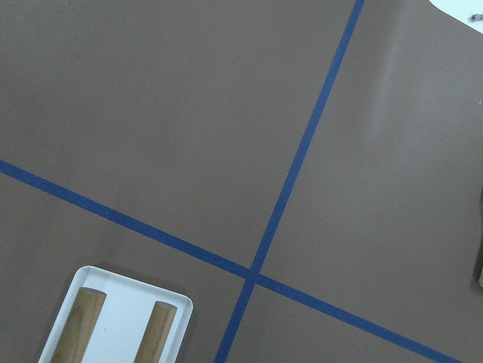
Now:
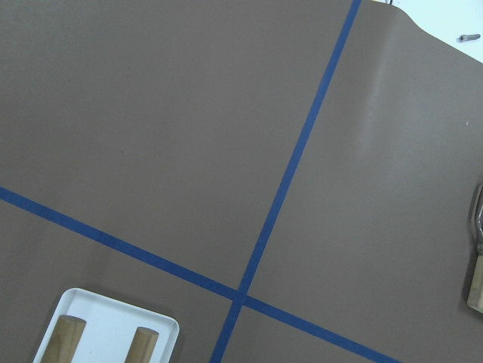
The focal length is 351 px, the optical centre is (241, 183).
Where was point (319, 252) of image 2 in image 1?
[331, 231]
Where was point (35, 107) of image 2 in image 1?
[43, 83]
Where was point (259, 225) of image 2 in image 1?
[272, 204]
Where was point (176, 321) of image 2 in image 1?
[189, 299]
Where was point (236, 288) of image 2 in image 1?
[249, 267]
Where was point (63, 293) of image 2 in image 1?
[77, 271]
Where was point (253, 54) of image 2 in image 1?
[264, 30]
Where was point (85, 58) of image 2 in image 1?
[94, 34]
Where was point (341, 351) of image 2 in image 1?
[353, 329]
